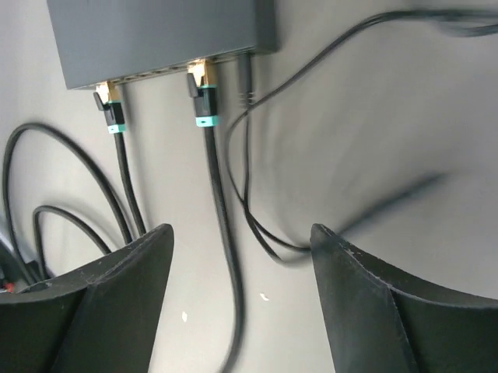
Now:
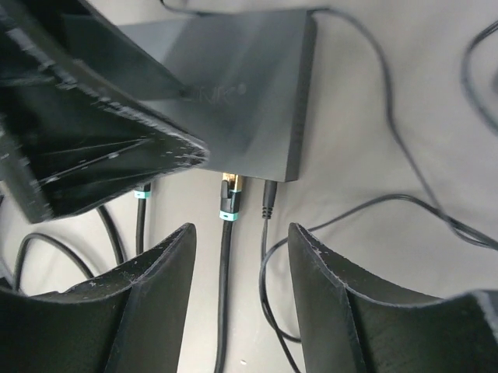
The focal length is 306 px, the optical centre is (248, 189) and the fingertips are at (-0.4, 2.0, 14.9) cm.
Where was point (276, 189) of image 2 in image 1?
[252, 66]
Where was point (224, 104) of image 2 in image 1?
out of view
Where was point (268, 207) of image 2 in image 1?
[247, 93]
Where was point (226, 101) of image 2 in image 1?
out of view
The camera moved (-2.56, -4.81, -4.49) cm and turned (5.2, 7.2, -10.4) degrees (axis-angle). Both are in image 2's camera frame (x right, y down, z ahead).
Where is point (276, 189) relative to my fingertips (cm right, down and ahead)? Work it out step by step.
Match in image 1: (252, 66)
Lens distortion: small
With the camera's turn undone = (252, 66) rotated by (-5.2, -7.2, 10.4) degrees = (233, 96)
Parallax in y = 96 - 189 = -93 px
Pixels from centre = 96 - 189 = -93 px
Depth = (focal length * move down - pixels from centre * move ahead) / parallax = (306 * (-4.81) - (-93) * (-4.49)) / (-93) = (-1471.86 - 417.57) / (-93) = -1889.43 / (-93) = 20.3 cm
Right of the camera = (x - centre x) * depth / focal length = (276 - 248) * 20.3 / 306 = 1.9 cm
Down from the camera = (y - centre y) * depth / focal length = (189 - 189) * 20.3 / 306 = 0.0 cm
Offset = (right, down, depth) - fingertips = (1.9, 0.0, 20.3) - (-0.4, 2.0, 14.9) = (2.3, -2.0, 5.4) cm
Between the fingers? no
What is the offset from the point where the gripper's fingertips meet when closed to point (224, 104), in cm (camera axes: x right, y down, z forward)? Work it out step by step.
Match in image 1: out of view, so can't triangulate
Estimated depth: about 19.7 cm
Right of the camera = (x - centre x) * depth / focal length = (224 - 248) * 19.7 / 306 = -1.5 cm
Down from the camera = (y - centre y) * depth / focal length = (104 - 189) * 19.7 / 306 = -5.5 cm
Offset = (right, down, depth) - fingertips = (-1.5, -5.5, 19.7) - (-0.4, 2.0, 14.9) = (-1.1, -7.5, 4.8) cm
Between the fingers? no
